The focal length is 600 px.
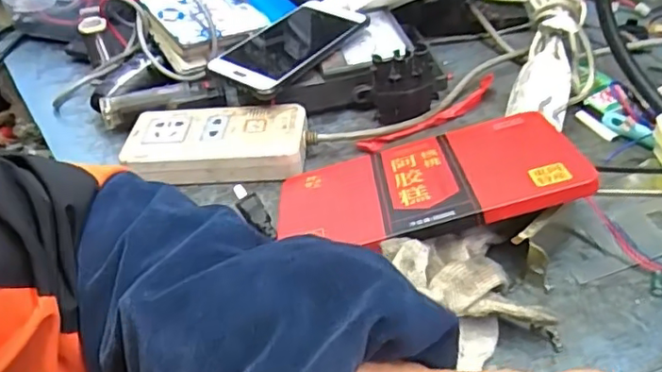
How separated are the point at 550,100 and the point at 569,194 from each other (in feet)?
0.401

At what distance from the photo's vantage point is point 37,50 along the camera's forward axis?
2.527ft

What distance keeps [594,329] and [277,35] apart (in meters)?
0.392

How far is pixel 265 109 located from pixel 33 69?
391mm

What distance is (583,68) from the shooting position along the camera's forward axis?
545 millimetres

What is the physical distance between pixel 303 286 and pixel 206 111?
0.336 meters

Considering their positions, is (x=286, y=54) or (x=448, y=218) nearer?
(x=448, y=218)

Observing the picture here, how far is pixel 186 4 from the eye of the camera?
0.614 meters

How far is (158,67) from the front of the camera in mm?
606

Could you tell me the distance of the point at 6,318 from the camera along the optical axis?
27.3 cm

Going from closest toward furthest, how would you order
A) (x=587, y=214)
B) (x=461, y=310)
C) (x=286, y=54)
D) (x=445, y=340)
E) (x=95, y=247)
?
(x=445, y=340)
(x=95, y=247)
(x=461, y=310)
(x=587, y=214)
(x=286, y=54)

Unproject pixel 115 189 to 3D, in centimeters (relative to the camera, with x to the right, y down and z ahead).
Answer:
(-11.5, 0.2, 31.9)

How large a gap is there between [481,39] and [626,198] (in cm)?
26.7

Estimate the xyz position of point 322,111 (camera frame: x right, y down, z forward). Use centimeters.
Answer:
(-0.8, -6.8, 55.3)

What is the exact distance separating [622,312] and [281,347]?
0.801 feet

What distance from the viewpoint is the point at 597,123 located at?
0.493m

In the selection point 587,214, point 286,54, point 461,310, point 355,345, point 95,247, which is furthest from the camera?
point 286,54

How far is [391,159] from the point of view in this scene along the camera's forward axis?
443mm

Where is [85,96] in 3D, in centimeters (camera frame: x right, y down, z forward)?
(-26.0, -9.4, 63.4)

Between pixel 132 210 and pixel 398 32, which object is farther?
pixel 398 32

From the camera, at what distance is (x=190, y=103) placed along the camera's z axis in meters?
0.549

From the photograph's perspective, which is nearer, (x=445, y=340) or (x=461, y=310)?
(x=445, y=340)

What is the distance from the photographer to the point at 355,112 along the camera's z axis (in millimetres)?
556
